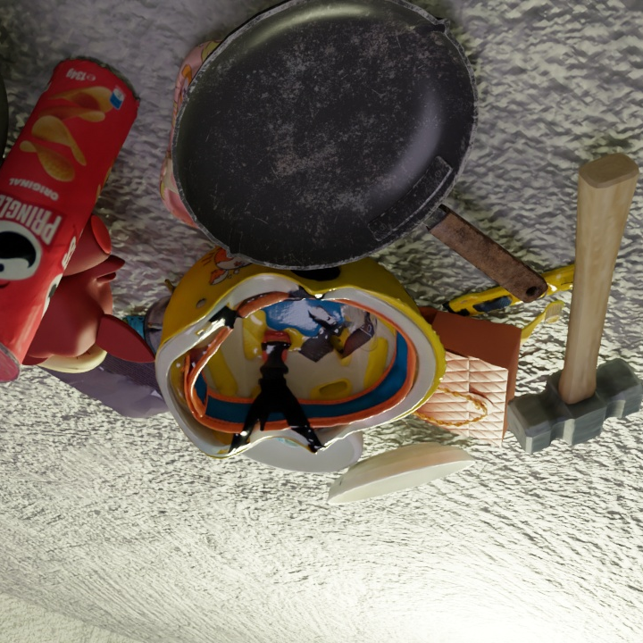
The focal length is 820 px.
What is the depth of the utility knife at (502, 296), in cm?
70.2
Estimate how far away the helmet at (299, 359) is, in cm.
71.5
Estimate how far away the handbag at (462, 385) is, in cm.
79.8
